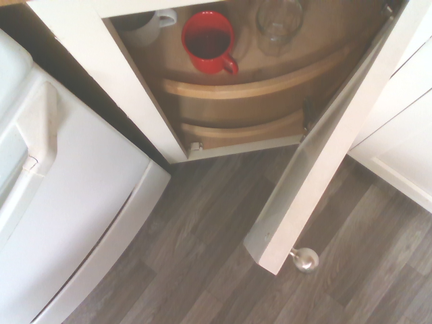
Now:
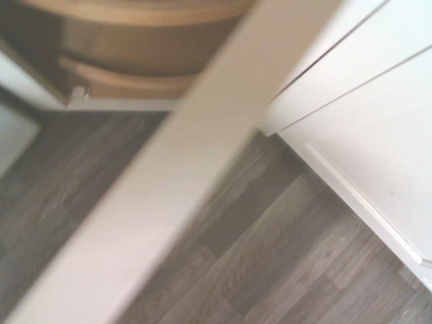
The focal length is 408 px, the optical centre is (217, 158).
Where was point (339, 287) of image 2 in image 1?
[423, 274]
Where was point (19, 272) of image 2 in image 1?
[167, 287]
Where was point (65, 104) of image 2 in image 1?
[187, 157]
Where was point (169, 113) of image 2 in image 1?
[257, 152]
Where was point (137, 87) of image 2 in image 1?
[237, 136]
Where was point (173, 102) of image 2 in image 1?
[262, 143]
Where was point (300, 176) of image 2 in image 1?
[372, 185]
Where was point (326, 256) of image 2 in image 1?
[406, 249]
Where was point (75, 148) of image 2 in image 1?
[193, 189]
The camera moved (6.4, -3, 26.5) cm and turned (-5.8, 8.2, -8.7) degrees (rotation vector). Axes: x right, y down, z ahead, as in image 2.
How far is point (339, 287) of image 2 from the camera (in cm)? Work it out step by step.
Same point in image 1: (423, 274)
Lens distortion: small
Corrected for the turn = (423, 274) rotated by (5.8, -8.2, 8.7) degrees = (335, 248)
Shift in y = 248 - 287 = -39 px
Pixels from centre = 248 - 158 = 90 px
Depth = (focal length * move down - pixels from centre * move ahead) / shift = (408 * (-3) - 90 * 26.5) / (-39) = (-1224 - 2385) / (-39) = -3609 / (-39) = 92.5 cm
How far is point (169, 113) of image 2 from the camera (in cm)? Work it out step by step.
Same point in image 1: (257, 152)
Lens distortion: small
Corrected for the turn = (257, 152) rotated by (5.8, -8.2, 8.7) degrees = (202, 112)
Shift in x = 202 - 169 = 33 px
Pixels from centre = 202 - 217 = -15 px
Depth = (focal length * move right - pixels from centre * move ahead) / shift = (408 * 6.4 - (-15) * 26.5) / 33 = (2611.2 - (-397.5)) / 33 = 3008.7 / 33 = 91.2 cm
